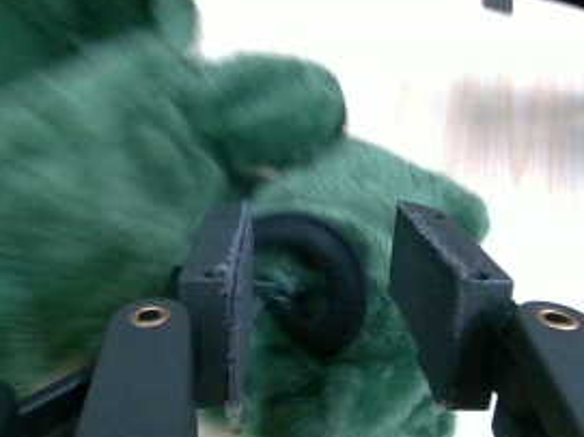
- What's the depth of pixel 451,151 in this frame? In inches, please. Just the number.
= 9.4
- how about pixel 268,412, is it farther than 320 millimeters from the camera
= No.
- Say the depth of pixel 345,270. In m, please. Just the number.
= 0.113
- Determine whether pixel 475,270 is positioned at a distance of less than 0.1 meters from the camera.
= Yes.
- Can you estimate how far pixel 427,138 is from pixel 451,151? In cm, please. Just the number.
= 1.4
